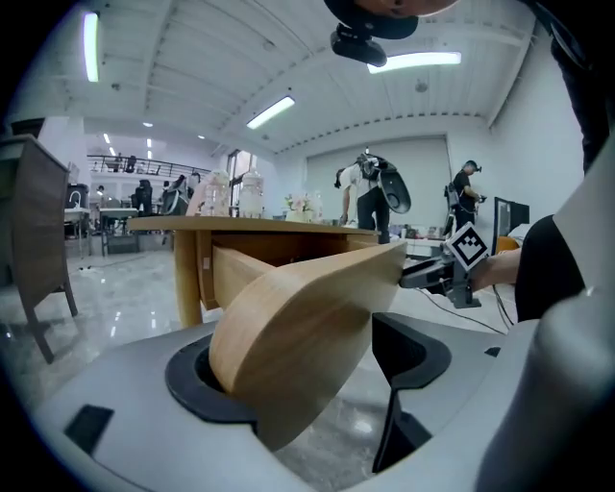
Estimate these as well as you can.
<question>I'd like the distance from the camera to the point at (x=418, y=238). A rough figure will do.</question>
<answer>2.5 meters</answer>
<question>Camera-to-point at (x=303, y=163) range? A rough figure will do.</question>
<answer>3.8 meters</answer>
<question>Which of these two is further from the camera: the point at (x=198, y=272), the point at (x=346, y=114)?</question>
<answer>the point at (x=346, y=114)</answer>
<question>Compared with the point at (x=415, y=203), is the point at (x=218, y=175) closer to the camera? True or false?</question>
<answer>true</answer>
